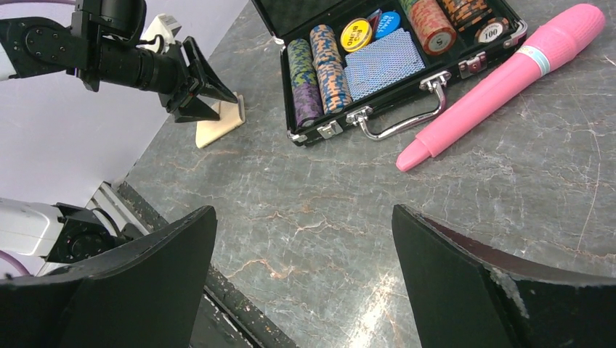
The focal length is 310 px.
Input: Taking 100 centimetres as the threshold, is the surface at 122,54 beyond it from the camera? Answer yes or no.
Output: No.
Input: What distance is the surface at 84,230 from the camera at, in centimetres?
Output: Approximately 42.6 centimetres.
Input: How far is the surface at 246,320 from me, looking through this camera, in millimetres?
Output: It's 387 millimetres away.
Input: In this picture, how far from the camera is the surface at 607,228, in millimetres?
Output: Roughly 252 millimetres from the viewpoint.
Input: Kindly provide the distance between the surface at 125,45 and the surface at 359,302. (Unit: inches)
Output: About 17.1 inches apart.
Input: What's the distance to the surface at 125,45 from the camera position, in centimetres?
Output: Around 41.3 centimetres.
